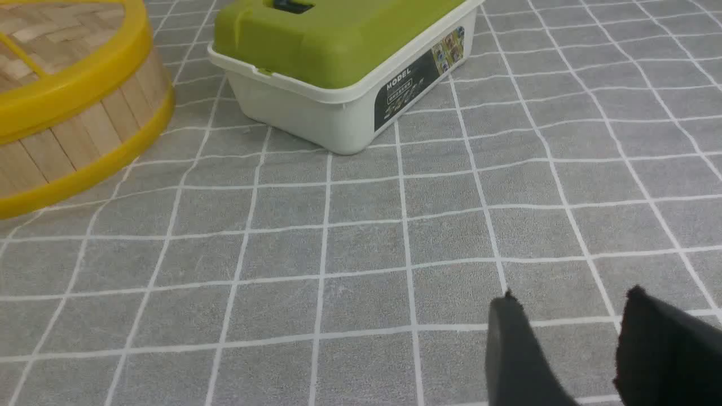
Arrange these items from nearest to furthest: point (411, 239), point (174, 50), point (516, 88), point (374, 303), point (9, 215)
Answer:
point (374, 303) → point (411, 239) → point (9, 215) → point (516, 88) → point (174, 50)

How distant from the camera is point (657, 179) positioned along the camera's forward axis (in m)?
0.309

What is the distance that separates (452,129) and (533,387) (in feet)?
1.007

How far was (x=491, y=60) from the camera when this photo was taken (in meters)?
0.445

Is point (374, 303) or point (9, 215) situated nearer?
point (374, 303)

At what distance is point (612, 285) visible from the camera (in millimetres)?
256

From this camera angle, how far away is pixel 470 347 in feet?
0.784

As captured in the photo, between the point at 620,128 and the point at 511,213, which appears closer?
the point at 511,213

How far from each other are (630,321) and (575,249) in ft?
0.588

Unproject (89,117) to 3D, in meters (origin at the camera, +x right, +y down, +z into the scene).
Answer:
(-0.193, -0.065, 0.351)

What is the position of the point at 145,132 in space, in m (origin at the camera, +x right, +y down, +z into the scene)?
(-0.175, -0.061, 0.397)

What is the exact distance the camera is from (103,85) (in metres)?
0.352

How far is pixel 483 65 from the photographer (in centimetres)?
44.0

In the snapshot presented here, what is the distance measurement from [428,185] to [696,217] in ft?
0.492

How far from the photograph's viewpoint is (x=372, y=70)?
326 mm

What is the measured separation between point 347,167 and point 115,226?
15.6 centimetres

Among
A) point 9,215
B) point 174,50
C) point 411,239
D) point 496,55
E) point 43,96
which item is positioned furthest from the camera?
point 174,50

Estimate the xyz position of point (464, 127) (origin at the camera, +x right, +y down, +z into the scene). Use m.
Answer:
(0.068, -0.062, 0.374)

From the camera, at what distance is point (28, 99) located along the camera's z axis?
31.8cm

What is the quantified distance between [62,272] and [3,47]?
19.0 centimetres

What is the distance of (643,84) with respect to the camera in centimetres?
39.2

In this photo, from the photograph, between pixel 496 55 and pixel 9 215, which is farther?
pixel 496 55

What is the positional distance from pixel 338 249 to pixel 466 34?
22.6cm
